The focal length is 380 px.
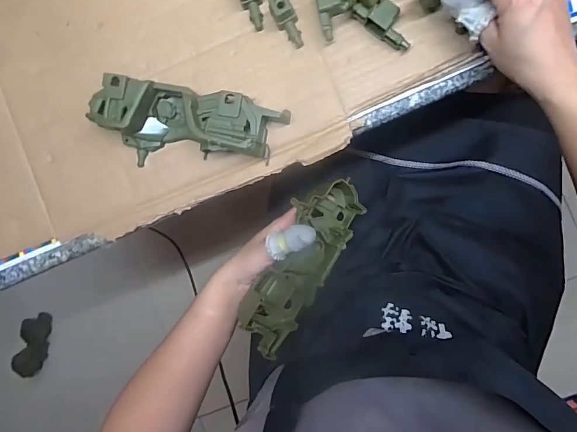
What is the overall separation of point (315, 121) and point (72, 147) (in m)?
0.252

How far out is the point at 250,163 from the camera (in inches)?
14.38

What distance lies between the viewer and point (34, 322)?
1226 millimetres

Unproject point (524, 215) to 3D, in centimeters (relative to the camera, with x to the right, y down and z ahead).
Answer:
(29.3, -0.1, 45.7)

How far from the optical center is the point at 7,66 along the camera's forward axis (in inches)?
15.92

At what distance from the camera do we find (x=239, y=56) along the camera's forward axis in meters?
0.362

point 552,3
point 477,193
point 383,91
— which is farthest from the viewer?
point 477,193

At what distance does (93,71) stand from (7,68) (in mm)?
102

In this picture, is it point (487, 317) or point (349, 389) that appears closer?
point (349, 389)

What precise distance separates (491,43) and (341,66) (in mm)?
128

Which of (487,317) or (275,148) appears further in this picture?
(487,317)

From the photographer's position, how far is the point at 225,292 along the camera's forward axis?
39.7 centimetres

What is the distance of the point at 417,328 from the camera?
39.4 cm

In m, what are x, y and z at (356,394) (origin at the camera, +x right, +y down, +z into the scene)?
(0.051, 0.135, 0.285)

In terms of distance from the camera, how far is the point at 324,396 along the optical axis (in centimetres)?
28.4

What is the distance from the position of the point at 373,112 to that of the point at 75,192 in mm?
312

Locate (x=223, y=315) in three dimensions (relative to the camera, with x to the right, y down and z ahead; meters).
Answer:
(-0.068, 0.104, 0.399)

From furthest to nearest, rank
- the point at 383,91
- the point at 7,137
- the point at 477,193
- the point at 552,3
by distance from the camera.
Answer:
the point at 477,193 > the point at 7,137 > the point at 383,91 > the point at 552,3

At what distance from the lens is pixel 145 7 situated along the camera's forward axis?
379 mm

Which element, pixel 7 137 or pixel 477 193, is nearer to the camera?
pixel 7 137

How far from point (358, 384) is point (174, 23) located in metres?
0.372

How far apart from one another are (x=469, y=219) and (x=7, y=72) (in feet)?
1.814

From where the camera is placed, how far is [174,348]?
39.0 centimetres
